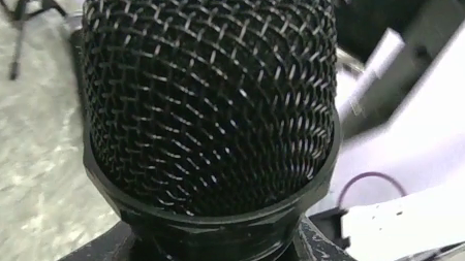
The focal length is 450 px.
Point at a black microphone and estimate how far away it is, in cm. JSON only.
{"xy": [209, 17], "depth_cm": 6.7}
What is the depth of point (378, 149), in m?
0.779
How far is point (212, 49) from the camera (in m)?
0.067
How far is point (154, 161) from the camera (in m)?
0.077
